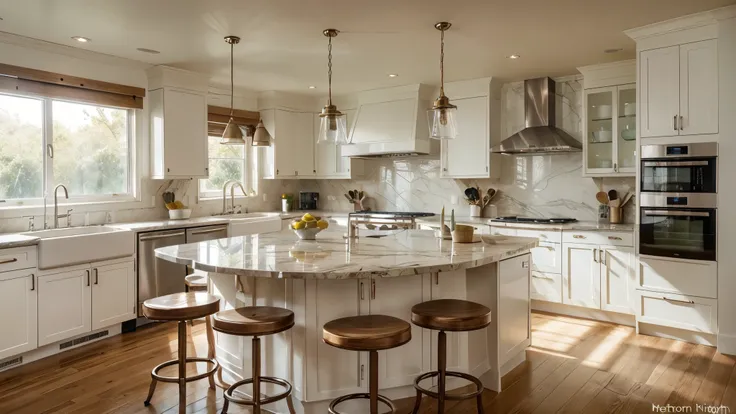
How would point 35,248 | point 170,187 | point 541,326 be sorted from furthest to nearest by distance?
point 170,187, point 541,326, point 35,248

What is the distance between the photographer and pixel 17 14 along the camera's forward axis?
140 inches

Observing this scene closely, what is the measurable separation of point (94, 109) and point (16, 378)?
260 centimetres

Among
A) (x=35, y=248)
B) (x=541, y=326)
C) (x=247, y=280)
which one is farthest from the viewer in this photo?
(x=541, y=326)

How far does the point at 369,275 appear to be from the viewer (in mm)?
2404

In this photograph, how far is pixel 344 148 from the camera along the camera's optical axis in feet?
21.3

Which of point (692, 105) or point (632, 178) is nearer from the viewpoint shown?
point (692, 105)

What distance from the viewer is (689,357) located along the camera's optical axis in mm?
3711

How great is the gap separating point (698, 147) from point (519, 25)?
167 centimetres

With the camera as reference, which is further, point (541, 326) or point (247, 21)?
point (541, 326)

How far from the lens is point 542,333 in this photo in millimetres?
4387

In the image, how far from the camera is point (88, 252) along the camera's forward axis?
4.02 m

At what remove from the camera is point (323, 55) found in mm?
4688

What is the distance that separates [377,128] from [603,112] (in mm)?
2578

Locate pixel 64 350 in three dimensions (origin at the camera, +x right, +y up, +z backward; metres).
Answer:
(-2.42, -1.14, -3.95)

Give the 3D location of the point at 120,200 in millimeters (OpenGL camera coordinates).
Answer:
(-2516, 66, -5031)

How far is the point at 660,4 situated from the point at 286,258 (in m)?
3.07

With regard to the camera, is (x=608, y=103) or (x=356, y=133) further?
(x=356, y=133)

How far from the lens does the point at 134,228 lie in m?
4.43

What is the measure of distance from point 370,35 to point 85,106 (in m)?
2.88

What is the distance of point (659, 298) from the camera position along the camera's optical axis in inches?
162

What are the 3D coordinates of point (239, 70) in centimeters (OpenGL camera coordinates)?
(-137, 145, -527)

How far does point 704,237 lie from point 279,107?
4.89 metres
